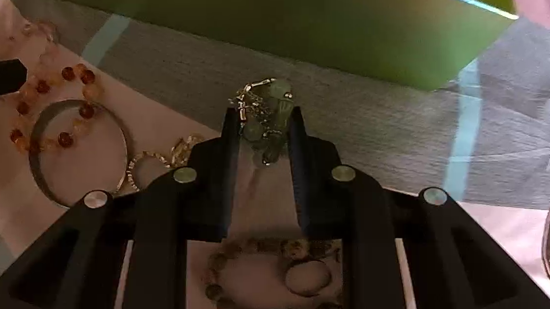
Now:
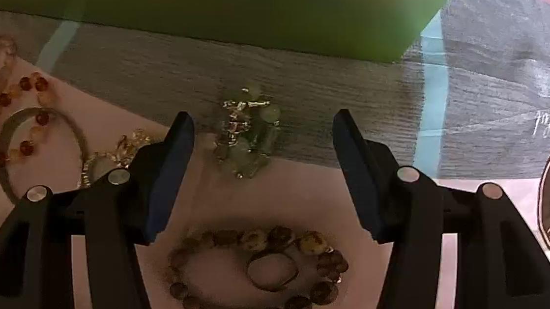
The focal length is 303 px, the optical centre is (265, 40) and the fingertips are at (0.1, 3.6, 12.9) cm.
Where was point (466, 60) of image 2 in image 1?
[496, 94]
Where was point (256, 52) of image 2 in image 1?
[309, 69]
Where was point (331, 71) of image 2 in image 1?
[377, 93]
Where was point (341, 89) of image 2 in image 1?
[384, 111]
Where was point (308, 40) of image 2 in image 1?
[362, 63]
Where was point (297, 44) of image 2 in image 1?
[349, 66]
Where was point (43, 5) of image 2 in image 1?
out of view
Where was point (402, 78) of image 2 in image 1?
[440, 106]
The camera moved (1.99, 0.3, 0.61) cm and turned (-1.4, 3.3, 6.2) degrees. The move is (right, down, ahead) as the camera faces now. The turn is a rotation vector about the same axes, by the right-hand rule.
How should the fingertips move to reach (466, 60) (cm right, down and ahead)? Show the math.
Same point in image 1: (496, 94)
Lens distortion: too large to triangulate
Estimated depth ≈ 14.7 cm
Right of the camera ≈ 11.6 cm
Down from the camera ≈ 1.1 cm
From the fingertips = (right, down, depth) − fingertips = (11.6, 1.1, 14.7) − (0.1, 3.6, 12.9) = (11.5, -2.5, 1.8) cm
Between the fingers? no
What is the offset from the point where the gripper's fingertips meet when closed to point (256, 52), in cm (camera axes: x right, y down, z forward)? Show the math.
Same point in image 1: (309, 69)
Lens distortion: small
With the camera's turn undone = (309, 69) rotated by (1.4, -3.3, -6.2) degrees = (294, 57)
Disparity in x = 294 − 256 = 38 px
Pixels from centre = 294 − 265 = 29 px
Depth = (focal length × move right − pixels from centre × move ahead) ÷ disparity = (303 × 1.99 − 29 × 0.61) ÷ 38 = (602.97 − 17.69) ÷ 38 = 585.28 ÷ 38 = 15.4 cm
Right of the camera = (x − centre x) × depth ÷ focal length = (256 − 265) × 15.4 ÷ 303 = -0.5 cm
Down from the camera = (y − centre y) × depth ÷ focal length = (52 − 40) × 15.4 ÷ 303 = 0.6 cm
From the fingertips = (right, down, depth) − fingertips = (-0.5, 0.6, 15.4) − (0.1, 3.6, 12.9) = (-0.6, -3.0, 2.5) cm
Between the fingers? no
